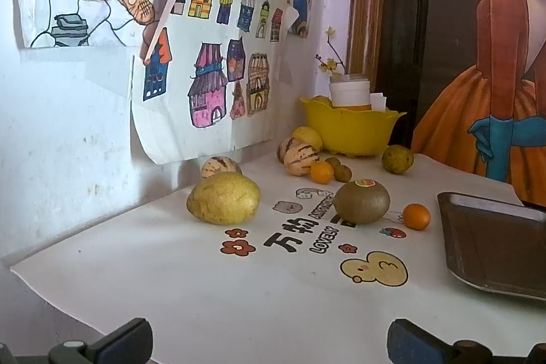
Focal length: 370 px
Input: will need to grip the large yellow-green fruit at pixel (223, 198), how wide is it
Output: Somewhere near 7.1 centimetres.
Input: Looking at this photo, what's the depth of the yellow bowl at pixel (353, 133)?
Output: 66.4 centimetres.
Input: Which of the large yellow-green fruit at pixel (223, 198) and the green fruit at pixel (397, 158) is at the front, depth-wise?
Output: It looks like the large yellow-green fruit is nearer.
